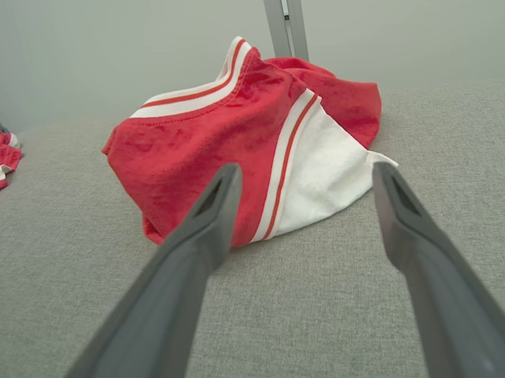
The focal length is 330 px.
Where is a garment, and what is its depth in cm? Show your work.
Location: (284, 120)
Endpoints: (218, 76), (295, 228)
Apparent size = √((295 - 218)² + (228 - 76)²) = 170 px
Physical size ≈ 12.5 cm
Distance = focal length × physical size / apparent size = 330 × 12.5 / 170 = 24.3 cm
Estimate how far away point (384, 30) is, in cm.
69.3
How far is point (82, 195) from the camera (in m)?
0.34
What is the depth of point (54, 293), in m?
0.24
